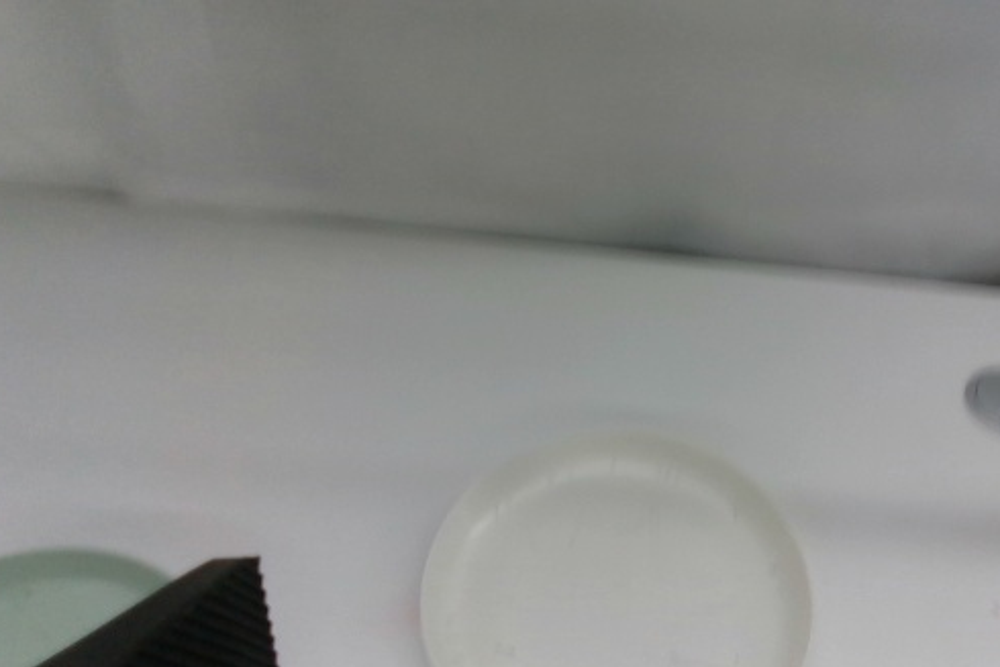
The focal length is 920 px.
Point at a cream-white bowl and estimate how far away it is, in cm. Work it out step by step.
Pixel: (617, 582)
Edge pixels: (421, 584), (809, 584)
Size in pixels = 809 - 421 = 388 px
True size ≈ 18.5 cm
Depth = focal length · true size / size in pixels = 920 · 18.5 / 388 = 43.9 cm
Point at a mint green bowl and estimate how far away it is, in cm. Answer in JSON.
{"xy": [58, 592], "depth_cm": 43.5}
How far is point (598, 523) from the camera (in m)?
0.47
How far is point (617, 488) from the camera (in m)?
0.49
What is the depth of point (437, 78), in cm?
55.4
